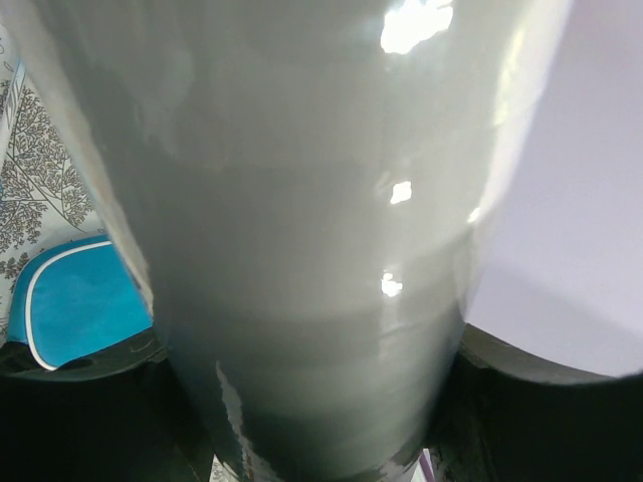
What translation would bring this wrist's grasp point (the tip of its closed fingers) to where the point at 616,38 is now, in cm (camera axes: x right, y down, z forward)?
(35.1, -26.4, 31.2)

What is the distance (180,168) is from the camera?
48mm

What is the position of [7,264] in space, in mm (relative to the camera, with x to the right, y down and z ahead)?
(-228, 14, 280)

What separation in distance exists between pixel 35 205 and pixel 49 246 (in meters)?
0.03

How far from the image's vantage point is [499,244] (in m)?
0.76

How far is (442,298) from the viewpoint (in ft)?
0.22

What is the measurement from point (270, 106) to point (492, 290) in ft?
2.97

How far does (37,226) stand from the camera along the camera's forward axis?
11.46 inches

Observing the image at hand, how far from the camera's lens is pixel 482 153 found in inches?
2.15

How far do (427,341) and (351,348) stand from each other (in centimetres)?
1.7

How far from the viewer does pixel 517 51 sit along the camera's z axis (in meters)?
0.05

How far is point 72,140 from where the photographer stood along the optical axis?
55 millimetres

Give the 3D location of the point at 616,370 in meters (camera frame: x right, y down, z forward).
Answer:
(0.634, 0.271, 0.836)

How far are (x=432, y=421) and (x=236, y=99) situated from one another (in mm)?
87

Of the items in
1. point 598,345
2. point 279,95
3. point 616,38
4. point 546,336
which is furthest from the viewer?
point 546,336

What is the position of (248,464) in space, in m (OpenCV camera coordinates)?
(-0.016, 0.047, 0.084)

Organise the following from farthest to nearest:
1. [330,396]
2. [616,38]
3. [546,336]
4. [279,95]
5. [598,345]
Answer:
[546,336], [598,345], [616,38], [330,396], [279,95]

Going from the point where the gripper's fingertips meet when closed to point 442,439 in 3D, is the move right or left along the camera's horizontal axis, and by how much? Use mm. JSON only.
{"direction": "right", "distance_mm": 32}

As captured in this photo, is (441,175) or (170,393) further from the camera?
(170,393)

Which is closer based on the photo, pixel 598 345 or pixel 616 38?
pixel 616 38

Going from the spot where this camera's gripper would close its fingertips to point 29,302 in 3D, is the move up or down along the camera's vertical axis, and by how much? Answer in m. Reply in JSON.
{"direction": "down", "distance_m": 0.022}

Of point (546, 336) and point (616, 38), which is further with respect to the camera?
point (546, 336)

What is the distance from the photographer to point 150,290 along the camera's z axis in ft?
0.21

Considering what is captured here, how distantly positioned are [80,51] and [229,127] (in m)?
0.02

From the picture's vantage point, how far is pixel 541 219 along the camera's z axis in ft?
2.23

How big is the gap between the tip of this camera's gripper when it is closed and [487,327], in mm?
919

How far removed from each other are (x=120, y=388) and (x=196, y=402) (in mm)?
21
